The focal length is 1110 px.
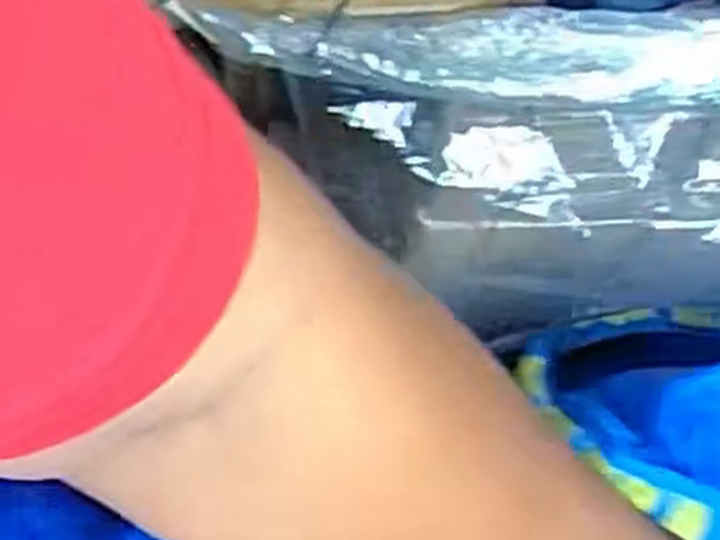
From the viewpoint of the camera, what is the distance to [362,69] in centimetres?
33.2

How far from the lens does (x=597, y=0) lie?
0.33 meters

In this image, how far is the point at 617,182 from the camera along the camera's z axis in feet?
1.18

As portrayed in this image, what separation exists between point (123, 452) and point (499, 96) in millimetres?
167

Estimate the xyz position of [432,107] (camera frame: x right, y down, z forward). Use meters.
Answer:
(0.022, -0.050, 0.343)

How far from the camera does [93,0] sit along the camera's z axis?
0.18 m

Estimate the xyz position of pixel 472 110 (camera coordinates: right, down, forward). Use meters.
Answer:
(0.035, -0.049, 0.344)

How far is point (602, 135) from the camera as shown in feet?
1.15

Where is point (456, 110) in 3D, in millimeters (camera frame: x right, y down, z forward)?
(30, -49, 343)

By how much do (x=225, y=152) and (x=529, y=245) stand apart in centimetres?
25.9

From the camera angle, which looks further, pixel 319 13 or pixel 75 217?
pixel 319 13

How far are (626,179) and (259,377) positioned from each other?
0.18m

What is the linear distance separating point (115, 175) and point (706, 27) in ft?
0.69

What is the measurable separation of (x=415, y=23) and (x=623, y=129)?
0.240 feet

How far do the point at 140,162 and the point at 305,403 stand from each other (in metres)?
0.07

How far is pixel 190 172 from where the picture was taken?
0.643 ft

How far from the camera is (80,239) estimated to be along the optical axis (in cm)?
17.8

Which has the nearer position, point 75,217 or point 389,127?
point 75,217

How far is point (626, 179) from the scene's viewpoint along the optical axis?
1.179 feet

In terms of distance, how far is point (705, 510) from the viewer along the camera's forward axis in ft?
1.19
